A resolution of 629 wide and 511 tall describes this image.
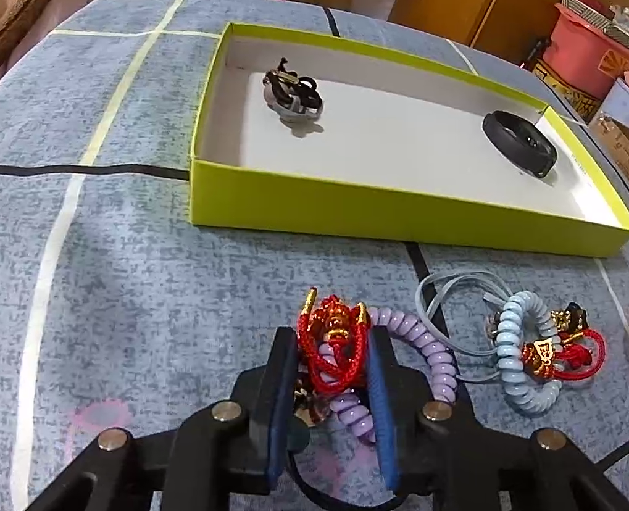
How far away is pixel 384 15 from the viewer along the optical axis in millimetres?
1594

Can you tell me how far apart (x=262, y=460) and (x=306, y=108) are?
0.633ft

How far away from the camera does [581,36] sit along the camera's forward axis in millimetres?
739

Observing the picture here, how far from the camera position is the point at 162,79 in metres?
0.209

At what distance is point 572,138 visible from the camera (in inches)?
9.91

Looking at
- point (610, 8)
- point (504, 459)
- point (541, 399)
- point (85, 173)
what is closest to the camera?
point (504, 459)

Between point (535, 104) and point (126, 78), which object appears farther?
point (535, 104)

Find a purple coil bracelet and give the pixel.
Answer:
(426,353)

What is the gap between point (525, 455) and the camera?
0.203 feet

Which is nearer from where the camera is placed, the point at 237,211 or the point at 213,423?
the point at 213,423

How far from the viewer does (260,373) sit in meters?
0.094

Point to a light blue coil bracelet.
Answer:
(513, 361)

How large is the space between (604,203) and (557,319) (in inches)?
5.05

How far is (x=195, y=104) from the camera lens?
20.2 cm

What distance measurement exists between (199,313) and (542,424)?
0.148 meters

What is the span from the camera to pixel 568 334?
15.7 centimetres

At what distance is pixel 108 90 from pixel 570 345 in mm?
293

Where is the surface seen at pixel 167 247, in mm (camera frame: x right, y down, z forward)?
(-58, -3, 141)

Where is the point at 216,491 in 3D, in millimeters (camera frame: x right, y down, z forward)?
(-17, 41, 56)
